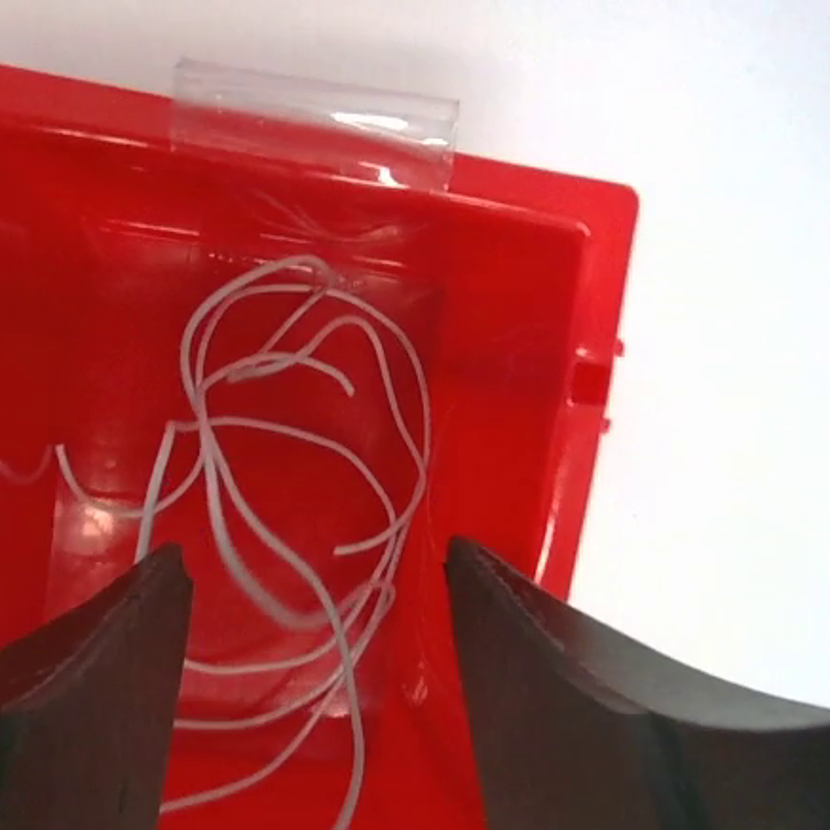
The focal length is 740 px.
Operator: How far should the end effector advance along its axis to be level with the red tray at column 65, row 238? Answer in inches. Reply in plain English.
Robot: The red tray at column 65, row 238 is 2.2 inches ahead.
Operator: Sideways distance, fingertips to the red tray at column 65, row 238? Answer in inches. Reply in plain English.
Robot: Looks like 2.1 inches left.
